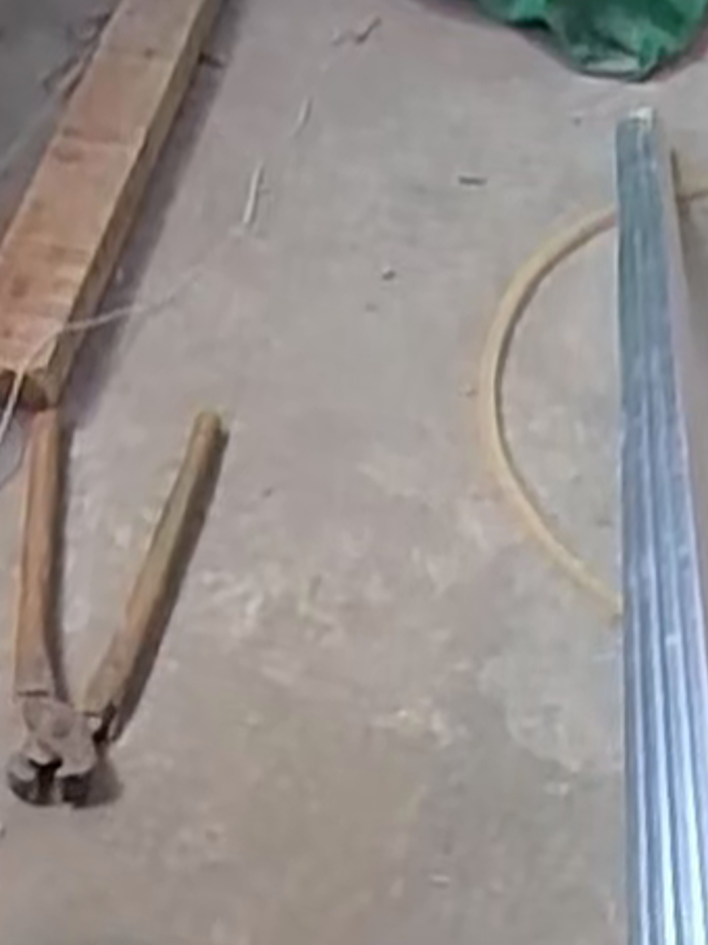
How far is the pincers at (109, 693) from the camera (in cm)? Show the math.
Endpoints: (59, 412), (34, 805)
True span ≈ 20.6 cm
Apparent span = √((59 − 34)² + (805 − 412)²) = 394 px
Focal length ≈ 1660 px
Depth = focal length × true span ÷ apparent span = 1660 × 20.6 ÷ 394 = 86.8 cm
